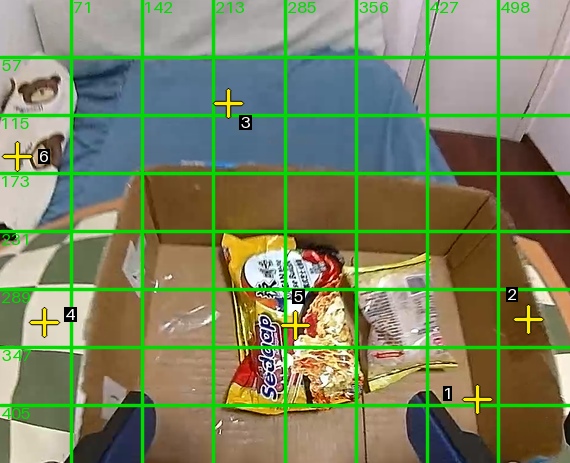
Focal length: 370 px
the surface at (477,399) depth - 303 millimetres
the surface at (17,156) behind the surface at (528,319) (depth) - 696 millimetres
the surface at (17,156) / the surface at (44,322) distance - 965 millimetres
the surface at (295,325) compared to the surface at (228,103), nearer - The surface at (295,325)
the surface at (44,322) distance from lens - 313 millimetres
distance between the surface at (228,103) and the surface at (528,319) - 1166 millimetres
